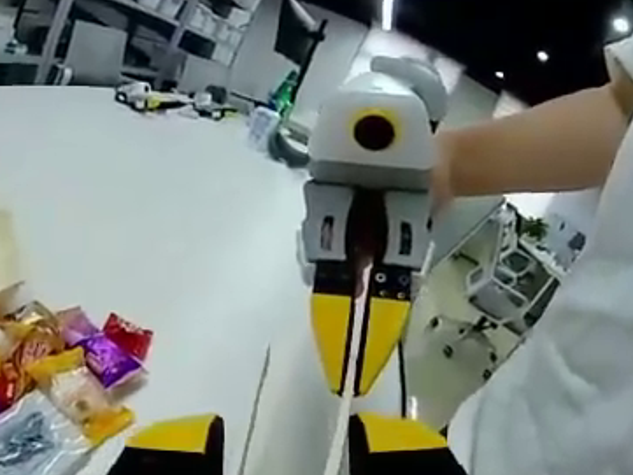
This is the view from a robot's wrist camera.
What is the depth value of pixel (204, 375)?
Pixel (204, 375) lies at roughly 282 millimetres from the camera.

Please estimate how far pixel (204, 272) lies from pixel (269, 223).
From pixel (204, 272) to pixel (269, 223) it is 249 millimetres.

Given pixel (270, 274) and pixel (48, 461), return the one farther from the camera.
Of the two, pixel (270, 274) and pixel (48, 461), the farther is pixel (270, 274).

